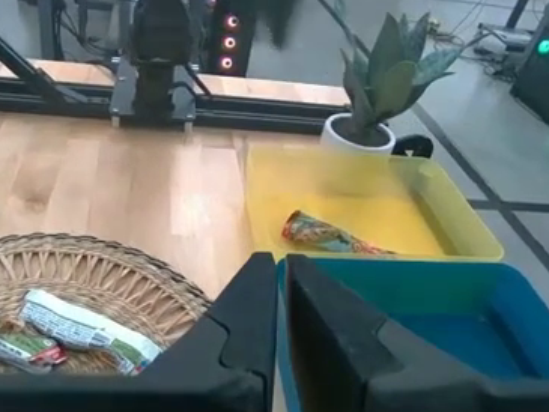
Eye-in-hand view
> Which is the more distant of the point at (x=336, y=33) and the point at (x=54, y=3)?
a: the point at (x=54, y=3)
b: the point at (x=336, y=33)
b
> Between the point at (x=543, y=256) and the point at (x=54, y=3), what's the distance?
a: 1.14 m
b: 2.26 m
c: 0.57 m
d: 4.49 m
b
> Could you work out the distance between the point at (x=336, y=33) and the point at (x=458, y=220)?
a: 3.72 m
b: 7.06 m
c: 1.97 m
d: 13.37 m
a
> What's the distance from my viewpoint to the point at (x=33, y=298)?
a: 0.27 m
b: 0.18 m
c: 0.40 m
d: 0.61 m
c
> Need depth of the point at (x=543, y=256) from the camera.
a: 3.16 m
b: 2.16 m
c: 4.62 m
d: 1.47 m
b
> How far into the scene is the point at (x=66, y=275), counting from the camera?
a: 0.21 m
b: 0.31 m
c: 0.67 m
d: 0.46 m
d
